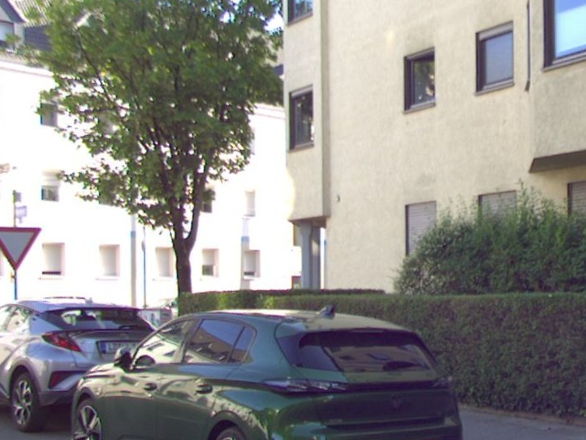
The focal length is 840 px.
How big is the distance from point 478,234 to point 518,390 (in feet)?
9.93

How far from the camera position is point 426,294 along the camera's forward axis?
12.2 m

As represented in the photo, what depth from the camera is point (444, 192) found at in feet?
48.6

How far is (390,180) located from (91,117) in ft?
24.7

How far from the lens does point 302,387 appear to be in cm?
548

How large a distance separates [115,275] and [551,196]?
29509mm

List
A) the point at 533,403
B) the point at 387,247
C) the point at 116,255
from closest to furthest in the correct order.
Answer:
the point at 533,403, the point at 387,247, the point at 116,255

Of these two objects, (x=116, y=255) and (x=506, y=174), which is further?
(x=116, y=255)

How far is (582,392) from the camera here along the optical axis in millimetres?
8320

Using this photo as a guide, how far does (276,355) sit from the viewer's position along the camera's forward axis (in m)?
5.72

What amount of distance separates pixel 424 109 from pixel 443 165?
116 cm

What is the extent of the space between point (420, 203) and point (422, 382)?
9.81 metres

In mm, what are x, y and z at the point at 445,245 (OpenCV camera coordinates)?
(2251, 361, 12211)

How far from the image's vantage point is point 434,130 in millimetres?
15091

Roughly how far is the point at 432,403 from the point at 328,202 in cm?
1209

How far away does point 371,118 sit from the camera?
54.8 feet

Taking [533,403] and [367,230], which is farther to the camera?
[367,230]

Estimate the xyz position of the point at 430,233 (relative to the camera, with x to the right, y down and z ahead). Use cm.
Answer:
(251, 24, 1516)

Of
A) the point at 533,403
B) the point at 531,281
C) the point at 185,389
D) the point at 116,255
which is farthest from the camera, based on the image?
the point at 116,255

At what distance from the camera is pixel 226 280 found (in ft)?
141

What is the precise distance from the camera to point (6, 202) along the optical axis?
1437 inches

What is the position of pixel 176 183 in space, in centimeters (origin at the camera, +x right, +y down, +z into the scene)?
(-278, -84, 2153)
